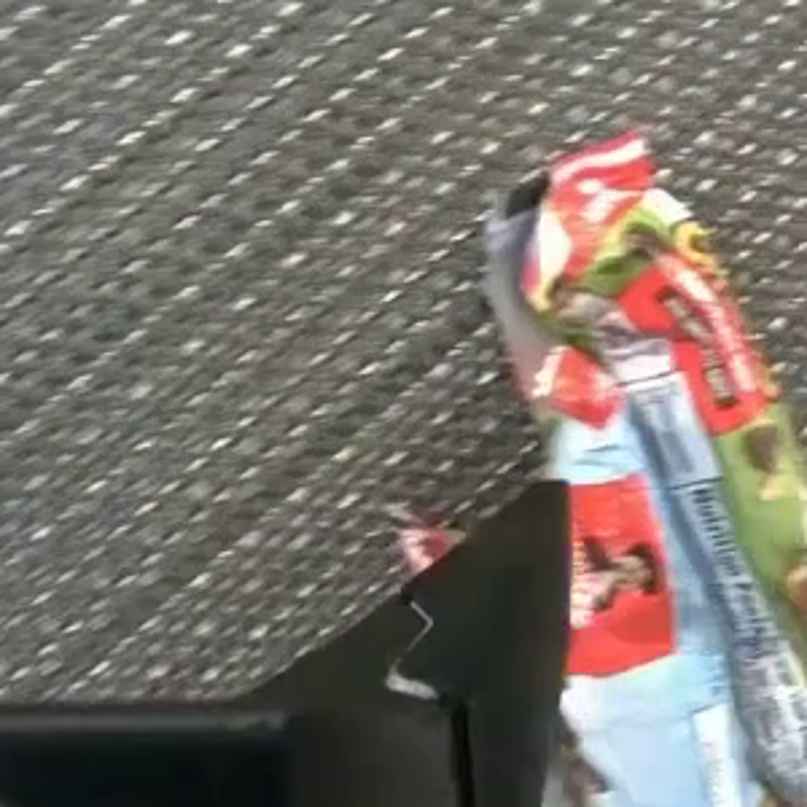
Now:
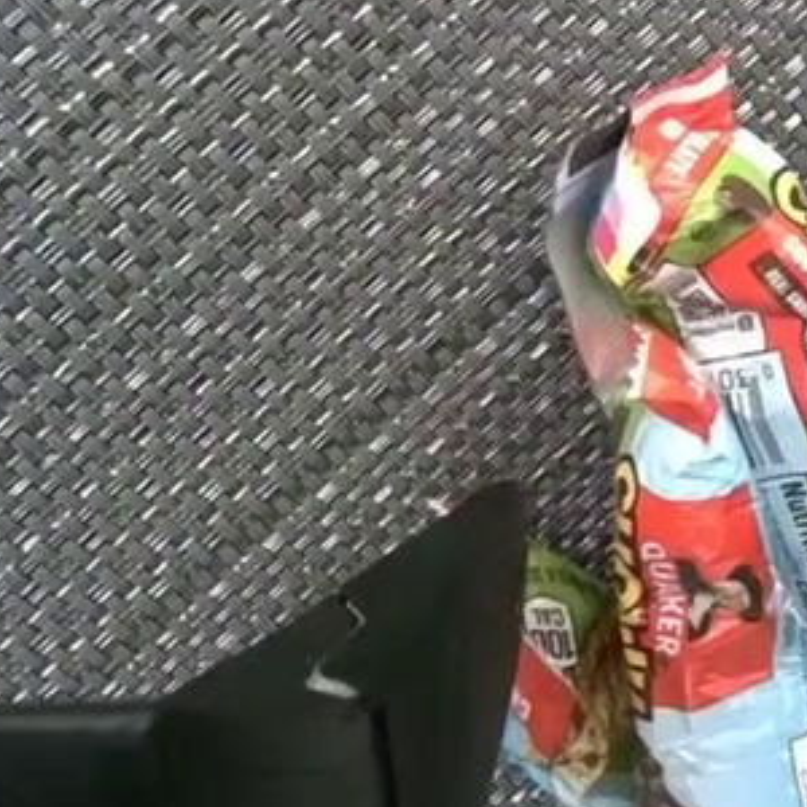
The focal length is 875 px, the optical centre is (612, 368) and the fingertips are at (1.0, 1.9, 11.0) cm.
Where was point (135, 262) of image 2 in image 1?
[147, 291]
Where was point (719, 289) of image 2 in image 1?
[632, 318]
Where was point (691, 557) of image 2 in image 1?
[594, 536]
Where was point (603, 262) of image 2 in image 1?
[530, 293]
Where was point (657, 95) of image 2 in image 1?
[578, 159]
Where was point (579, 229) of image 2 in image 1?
[514, 268]
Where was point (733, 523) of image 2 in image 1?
[627, 506]
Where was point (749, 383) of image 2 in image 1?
[661, 400]
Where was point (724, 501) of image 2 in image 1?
[618, 486]
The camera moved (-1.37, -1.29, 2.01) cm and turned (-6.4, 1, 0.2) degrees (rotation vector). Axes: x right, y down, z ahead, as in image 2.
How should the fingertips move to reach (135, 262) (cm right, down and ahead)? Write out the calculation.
In image 1: (147, 291)
Lens distortion: small
Without the rotation = (147, 291) rotated by (6.4, -1, -0.2) degrees = (119, 192)
Disparity in y = 192 − 262 = -70 px
Pixels from centre = 192 − 368 = -176 px
Depth = (focal length × move down − pixels from centre × move ahead) / disparity = (875 × (-1.29) − (-176) × 2.01) / (-70) = (-1128.75 − (-353.76)) / (-70) = -774.99 / (-70) = 11.1 cm
Right of the camera = (x − centre x) × depth / focal length = (135 − 612) × 11.1 / 875 = -6.1 cm
Down from the camera = (y − centre y) × depth / focal length = (262 − 368) × 11.1 / 875 = -1.3 cm
From the fingertips = (right, down, depth) − fingertips = (-6.1, -1.3, 11.1) − (1.0, 1.9, 11.0) = (-7.1, -3.2, 0.1) cm
Between the fingers? no
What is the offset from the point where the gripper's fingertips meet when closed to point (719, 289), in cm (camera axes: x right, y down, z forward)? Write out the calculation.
In image 1: (632, 318)
Lens distortion: small
Without the rotation = (632, 318) rotated by (6.4, -1, -0.2) degrees = (617, 219)
Disparity in x = 617 − 719 = -102 px
Pixels from centre = 617 − 612 = 5 px
Depth = (focal length × move right − pixels from centre × move ahead) / disparity = (875 × (-1.37) − 5 × 2.01) / (-102) = (-1198.75 − 10.05) / (-102) = -1208.8 / (-102) = 11.9 cm
Right of the camera = (x − centre x) × depth / focal length = (719 − 612) × 11.9 / 875 = 1.5 cm
Down from the camera = (y − centre y) × depth / focal length = (289 − 368) × 11.9 / 875 = -1.1 cm
From the fingertips = (right, down, depth) − fingertips = (1.5, -1.1, 11.9) − (1.0, 1.9, 11.0) = (0.5, -3.0, 0.9) cm
Between the fingers? no
